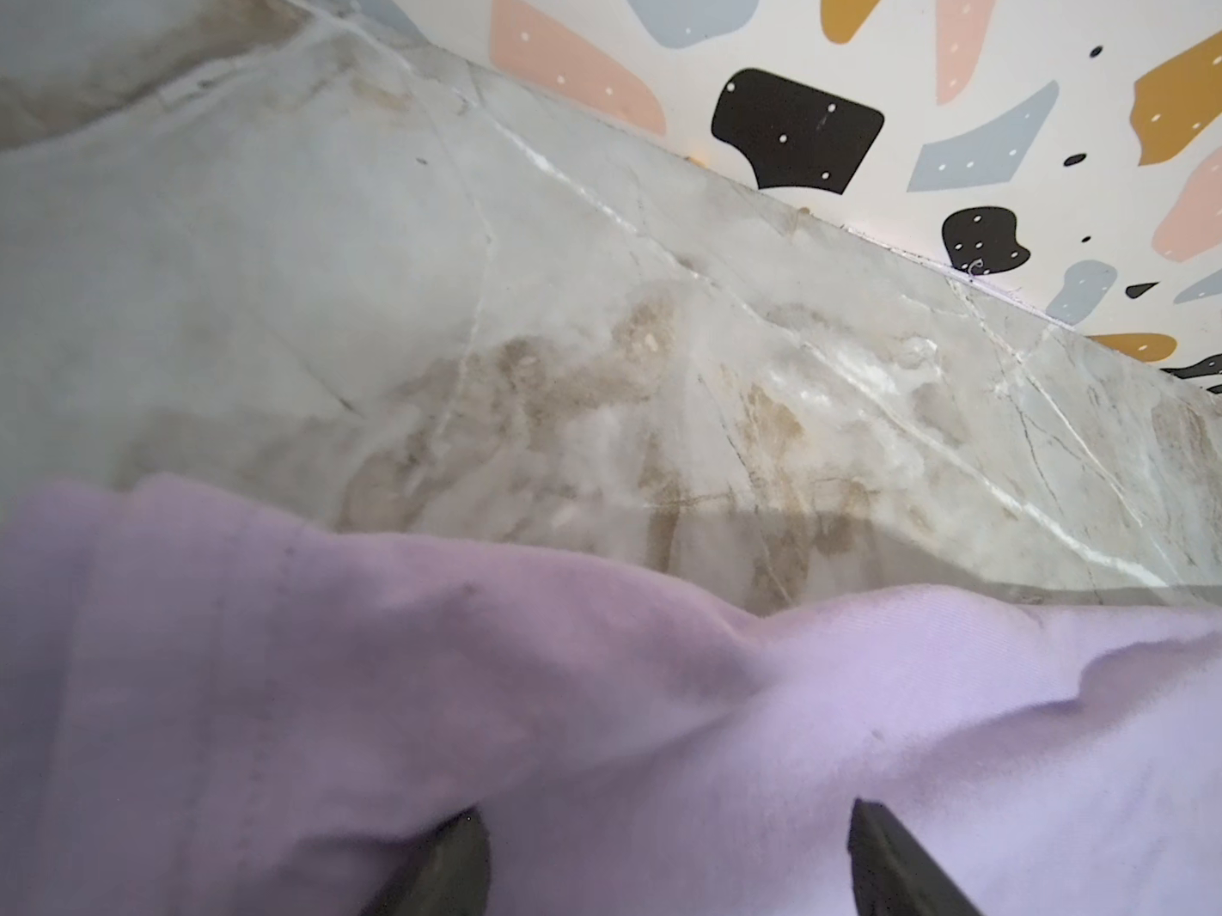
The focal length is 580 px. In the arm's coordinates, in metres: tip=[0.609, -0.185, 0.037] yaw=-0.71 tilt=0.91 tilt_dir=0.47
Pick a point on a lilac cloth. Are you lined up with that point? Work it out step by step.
Lilac cloth: pixel (1184, 786)
Where the gripper would land if lowered vertically: (616, 834)
Gap right in the picture ~ 0.209 m
Gap up in the picture ~ 0.002 m
Picture right, in the arm's axes = (cos(yaw), sin(yaw)) = (cos(-0.71), sin(-0.71)) = (0.758, -0.652)
Picture up, in the arm's axes = (-sin(yaw), cos(yaw)) = (0.652, 0.758)
Move = gap right * picture right + gap up * picture up = 0.209 * (0.758, -0.652) + 0.002 * (0.652, 0.758) = (0.160, -0.135) m
New position = tip + move = (0.609, -0.185) + (0.160, -0.135) = (0.769, -0.320) m
Length of the move = sqrt(0.160**2 + (-0.135)**2) = 0.209 m
Lined up (within 0.02 m)? 0.209 >= 0.02, so no
